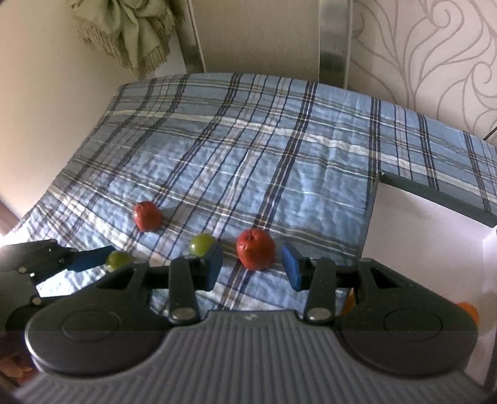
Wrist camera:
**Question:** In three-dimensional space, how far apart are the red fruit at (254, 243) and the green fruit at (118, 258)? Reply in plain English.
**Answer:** Just about 13.2cm.

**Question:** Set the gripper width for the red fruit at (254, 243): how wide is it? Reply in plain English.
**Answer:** roughly 3.1cm

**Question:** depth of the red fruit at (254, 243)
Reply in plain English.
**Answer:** The camera is 17.8cm from the red fruit at (254, 243).

